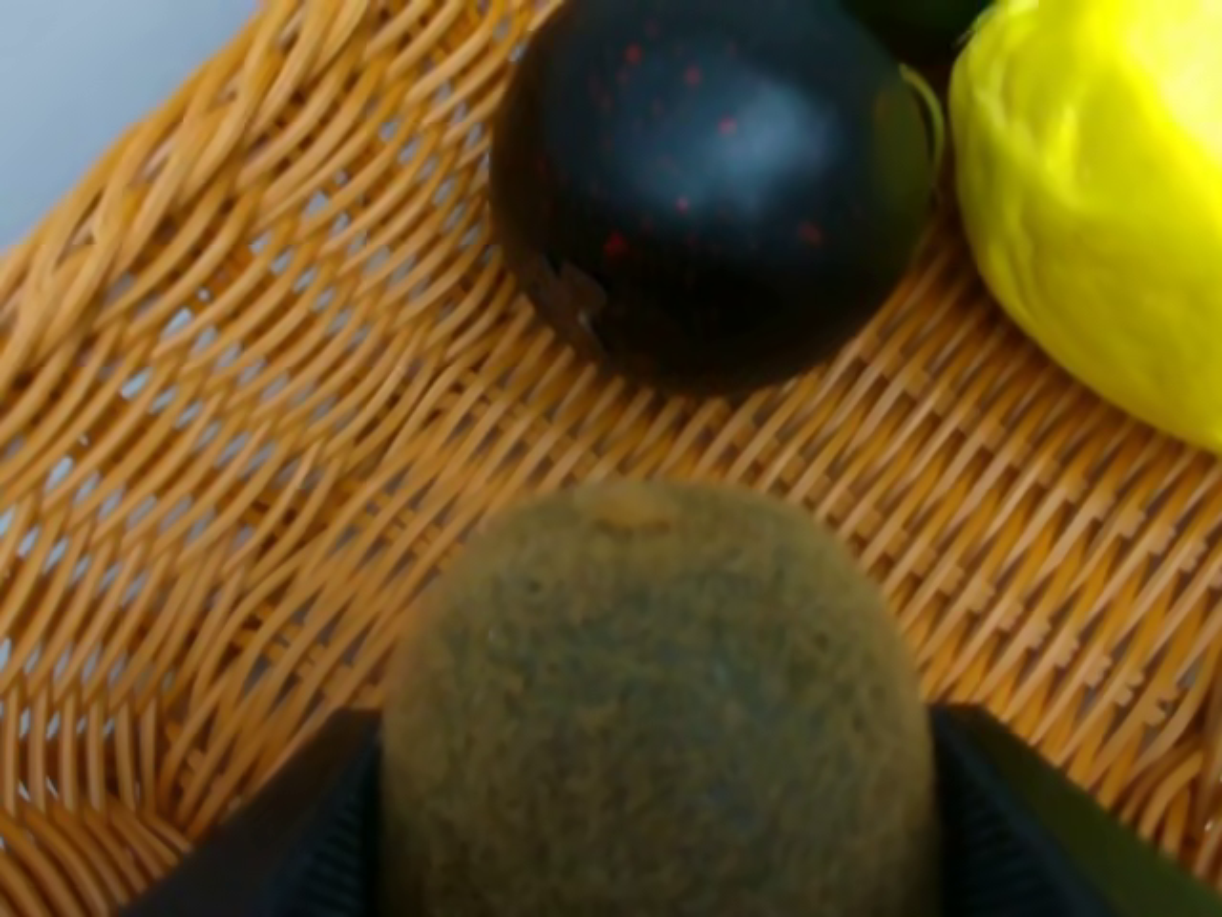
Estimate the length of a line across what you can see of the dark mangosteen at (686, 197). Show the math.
True span: about 5.9 cm
Edge pixels: (491, 197), (927, 197)
Span in the image = 927 - 491 = 436 px
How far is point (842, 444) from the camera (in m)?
0.19
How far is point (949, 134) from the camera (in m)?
0.18
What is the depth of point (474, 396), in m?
0.19
